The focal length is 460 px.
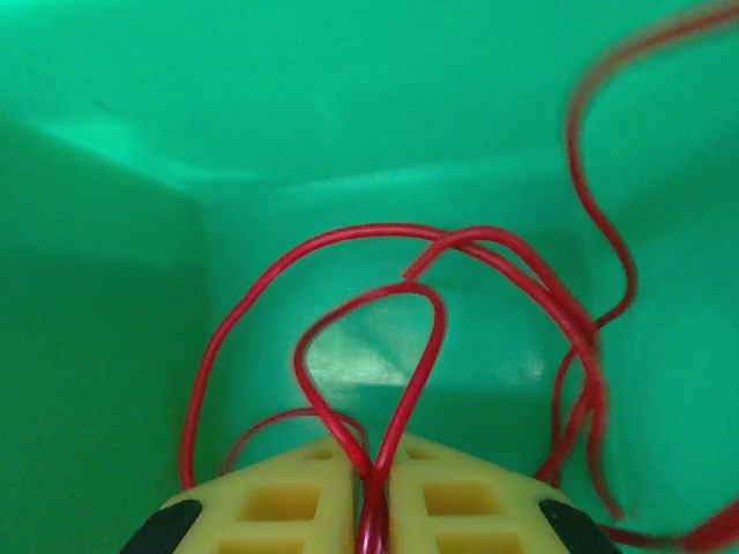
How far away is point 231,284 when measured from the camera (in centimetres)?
14.3

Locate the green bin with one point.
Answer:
[346,104]

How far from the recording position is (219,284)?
0.473 ft

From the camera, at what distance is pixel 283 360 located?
139 mm

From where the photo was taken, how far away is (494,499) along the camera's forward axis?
68 mm

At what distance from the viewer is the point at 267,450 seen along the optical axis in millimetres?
139

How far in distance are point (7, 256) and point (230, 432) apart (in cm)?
7.7

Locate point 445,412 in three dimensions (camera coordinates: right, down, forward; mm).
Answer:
(21, 37, 129)

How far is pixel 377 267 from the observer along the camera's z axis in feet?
0.440

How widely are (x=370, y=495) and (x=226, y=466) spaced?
0.273 feet

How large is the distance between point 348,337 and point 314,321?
0.038 ft

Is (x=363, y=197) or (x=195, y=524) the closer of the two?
(x=195, y=524)

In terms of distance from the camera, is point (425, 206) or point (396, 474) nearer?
point (396, 474)

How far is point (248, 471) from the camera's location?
0.238ft

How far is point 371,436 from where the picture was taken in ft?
0.431

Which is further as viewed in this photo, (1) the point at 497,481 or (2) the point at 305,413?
(2) the point at 305,413

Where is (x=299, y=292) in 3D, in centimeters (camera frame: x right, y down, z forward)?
(-2.1, 0.3, 13.9)

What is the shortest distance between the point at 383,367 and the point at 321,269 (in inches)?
1.37
